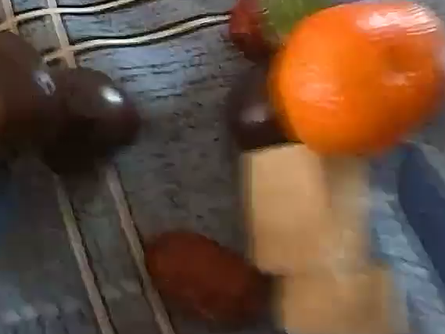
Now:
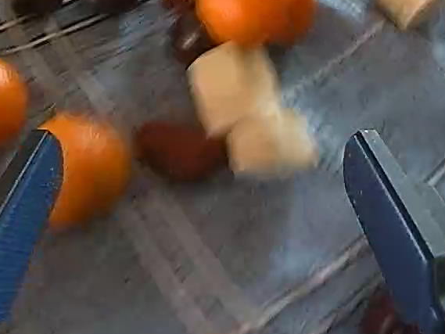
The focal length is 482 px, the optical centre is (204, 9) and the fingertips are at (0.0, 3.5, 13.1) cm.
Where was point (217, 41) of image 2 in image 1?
[292, 138]
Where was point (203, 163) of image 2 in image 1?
[235, 309]
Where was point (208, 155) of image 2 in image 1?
[245, 309]
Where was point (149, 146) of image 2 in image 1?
[161, 270]
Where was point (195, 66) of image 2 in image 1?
[255, 161]
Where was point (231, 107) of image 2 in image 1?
[292, 247]
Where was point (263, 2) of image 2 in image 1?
[381, 100]
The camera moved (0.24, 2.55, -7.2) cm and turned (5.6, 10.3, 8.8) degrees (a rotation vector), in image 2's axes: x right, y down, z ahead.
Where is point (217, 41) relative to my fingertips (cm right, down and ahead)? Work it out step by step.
In image 1: (292, 138)
Lens distortion: small
Corrected for the turn = (292, 138) rotated by (-5.6, -10.3, -8.8) degrees = (228, 178)
Disparity in y = 178 - 41 = 137 px
Pixels from centre = 178 - 9 = 169 px
Depth = (focal length * move down - pixels from centre * move ahead) / disparity = (482 * 2.55 - 169 * (-7.2)) / 137 = (1229.1 - (-1216.8)) / 137 = 2445.9 / 137 = 17.9 cm
Right of the camera = (x - centre x) * depth / focal length = (217 - 204) * 17.9 / 482 = 0.5 cm
Down from the camera = (y - centre y) * depth / focal length = (41 - 9) * 17.9 / 482 = 1.2 cm
From the fingertips = (right, down, depth) - fingertips = (0.5, 1.2, 17.9) - (0.0, 3.5, 13.1) = (0.5, -2.3, 4.8) cm
Between the fingers? no
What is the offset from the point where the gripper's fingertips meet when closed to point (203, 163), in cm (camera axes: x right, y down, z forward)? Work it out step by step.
In image 1: (235, 309)
Lens distortion: too large to triangulate
Depth by eye ≈ 16.2 cm
Right of the camera ≈ 0.0 cm
Down from the camera ≈ 5.4 cm
From the fingertips = (right, down, depth) - fingertips = (0.0, 5.4, 16.2) - (0.0, 3.5, 13.1) = (0.0, 1.9, 3.1) cm
Between the fingers? no
